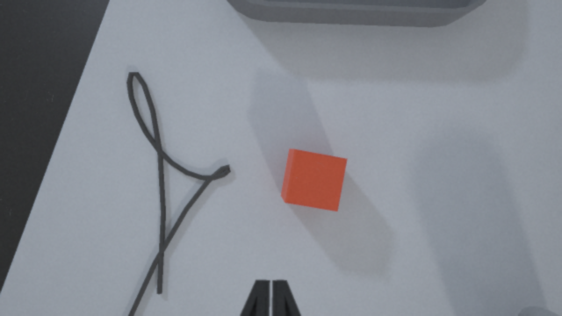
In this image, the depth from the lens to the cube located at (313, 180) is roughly 208 mm.
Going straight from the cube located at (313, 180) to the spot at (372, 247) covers 79 mm.
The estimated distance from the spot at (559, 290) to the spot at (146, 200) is 312 mm.
